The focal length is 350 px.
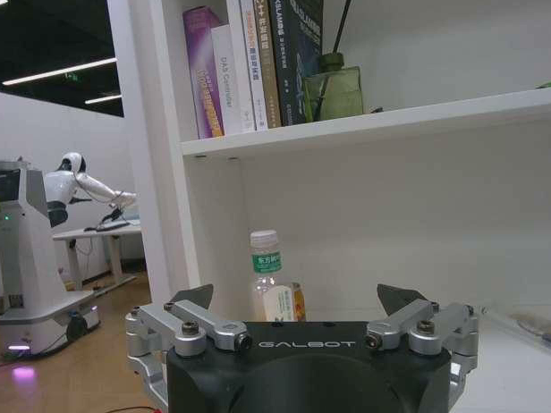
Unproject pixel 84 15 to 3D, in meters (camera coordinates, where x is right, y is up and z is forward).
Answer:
(-2.589, 2.589, 4.759)

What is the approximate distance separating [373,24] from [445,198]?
34.5 centimetres

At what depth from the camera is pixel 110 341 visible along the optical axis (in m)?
2.494

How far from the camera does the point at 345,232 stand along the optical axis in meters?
0.693

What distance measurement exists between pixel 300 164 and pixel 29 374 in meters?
2.430

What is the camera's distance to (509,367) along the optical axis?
454 millimetres

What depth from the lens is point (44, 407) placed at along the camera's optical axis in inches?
70.33

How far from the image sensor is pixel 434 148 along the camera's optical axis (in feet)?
2.088

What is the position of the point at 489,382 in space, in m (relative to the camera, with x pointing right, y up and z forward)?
(0.268, -0.220, 0.432)

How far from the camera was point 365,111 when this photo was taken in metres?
0.663

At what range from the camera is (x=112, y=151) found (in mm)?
4743

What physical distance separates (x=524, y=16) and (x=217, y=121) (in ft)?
1.761

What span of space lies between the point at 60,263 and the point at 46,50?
417.5 cm

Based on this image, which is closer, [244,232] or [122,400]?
[244,232]

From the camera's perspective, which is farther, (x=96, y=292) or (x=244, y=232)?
(x=96, y=292)

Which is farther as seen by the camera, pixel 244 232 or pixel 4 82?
pixel 4 82

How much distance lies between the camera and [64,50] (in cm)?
588.8

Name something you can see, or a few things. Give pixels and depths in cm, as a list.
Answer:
- white-capped bottle [268,287]: 50.2 cm
